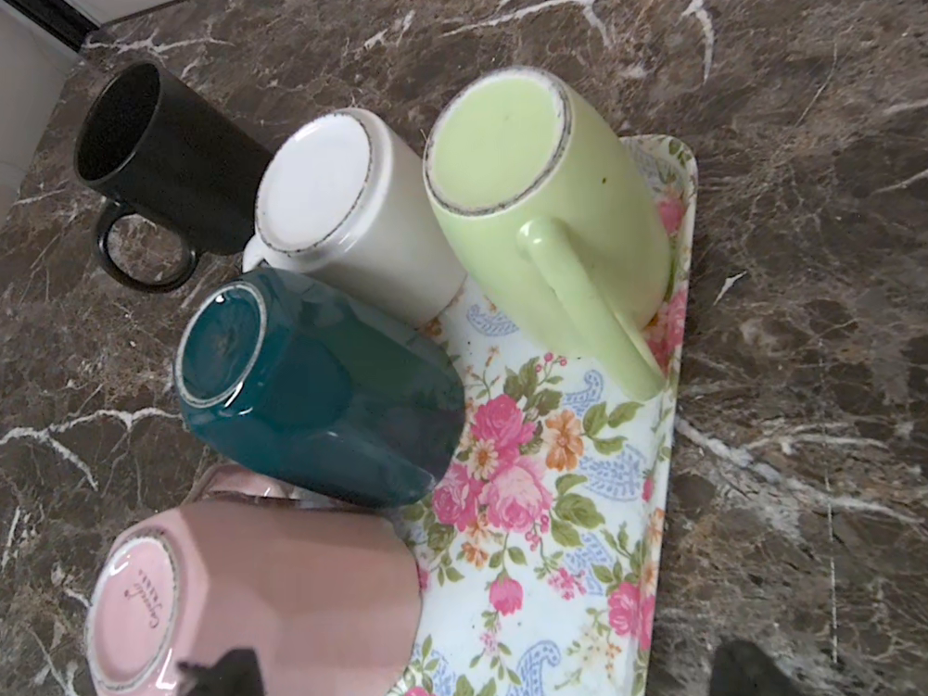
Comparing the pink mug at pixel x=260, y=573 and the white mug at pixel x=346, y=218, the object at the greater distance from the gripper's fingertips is the white mug.
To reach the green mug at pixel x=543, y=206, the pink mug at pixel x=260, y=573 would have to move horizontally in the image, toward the right.
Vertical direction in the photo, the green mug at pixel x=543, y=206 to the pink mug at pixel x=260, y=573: down.
